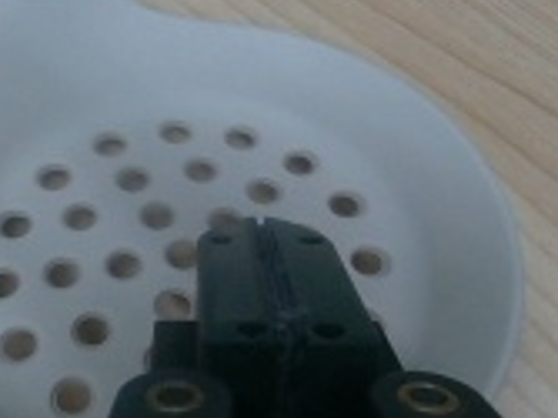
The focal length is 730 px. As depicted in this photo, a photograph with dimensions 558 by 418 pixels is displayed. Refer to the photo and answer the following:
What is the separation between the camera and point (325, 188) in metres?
0.152

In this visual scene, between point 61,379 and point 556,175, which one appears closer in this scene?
point 61,379

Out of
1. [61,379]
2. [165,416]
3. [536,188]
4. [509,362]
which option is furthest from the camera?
[536,188]

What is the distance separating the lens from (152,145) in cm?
14.7

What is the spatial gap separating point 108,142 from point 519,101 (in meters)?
0.093

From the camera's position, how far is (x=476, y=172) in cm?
15.9

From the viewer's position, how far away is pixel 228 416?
0.069 metres

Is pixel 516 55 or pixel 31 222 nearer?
pixel 31 222

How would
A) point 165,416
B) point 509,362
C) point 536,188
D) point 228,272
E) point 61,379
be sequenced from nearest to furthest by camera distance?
point 165,416
point 228,272
point 61,379
point 509,362
point 536,188

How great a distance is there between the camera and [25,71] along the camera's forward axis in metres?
0.149

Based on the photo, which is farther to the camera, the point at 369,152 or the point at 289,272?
the point at 369,152

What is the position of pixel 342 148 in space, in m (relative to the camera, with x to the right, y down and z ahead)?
(0.013, -0.012, 0.157)

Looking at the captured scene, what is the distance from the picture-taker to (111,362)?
118 mm

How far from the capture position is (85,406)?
0.111 meters

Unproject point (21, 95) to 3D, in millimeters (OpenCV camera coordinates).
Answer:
(-53, -23, 146)

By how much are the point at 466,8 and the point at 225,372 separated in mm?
134

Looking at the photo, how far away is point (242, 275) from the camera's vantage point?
9.3cm

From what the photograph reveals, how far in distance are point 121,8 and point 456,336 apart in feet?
0.325

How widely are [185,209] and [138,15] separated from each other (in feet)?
0.166

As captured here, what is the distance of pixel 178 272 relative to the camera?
123 mm

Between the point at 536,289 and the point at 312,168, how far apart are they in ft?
0.167

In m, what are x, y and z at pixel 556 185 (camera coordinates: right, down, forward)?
(0.059, -0.005, 0.165)

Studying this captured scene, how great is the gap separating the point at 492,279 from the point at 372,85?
48 millimetres
